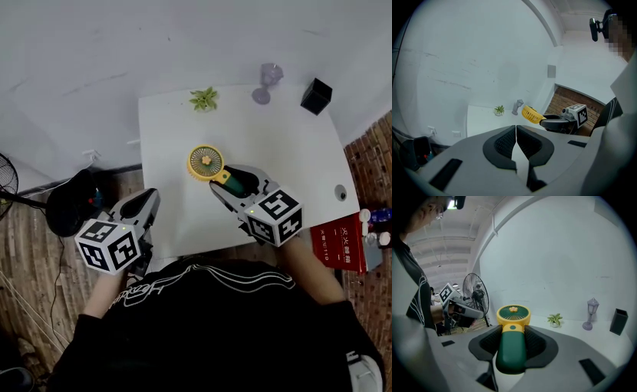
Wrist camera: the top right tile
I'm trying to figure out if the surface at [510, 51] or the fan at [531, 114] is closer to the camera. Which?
Should be the fan at [531, 114].
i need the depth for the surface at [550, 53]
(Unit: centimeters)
It's 76.3 centimeters away.
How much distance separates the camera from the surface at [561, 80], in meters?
Its depth is about 0.802 meters.
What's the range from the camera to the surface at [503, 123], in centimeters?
42.5 centimeters from the camera.
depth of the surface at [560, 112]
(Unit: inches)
It's about 33.3 inches away.
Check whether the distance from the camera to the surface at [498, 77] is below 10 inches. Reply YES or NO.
NO
